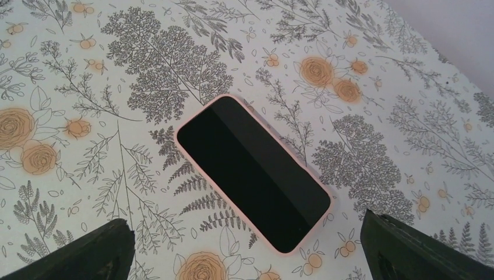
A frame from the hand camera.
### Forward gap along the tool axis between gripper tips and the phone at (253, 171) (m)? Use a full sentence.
Counting only the direction the gripper points, the phone at (253, 171) is ahead of the jaw tips by 0.123 meters.

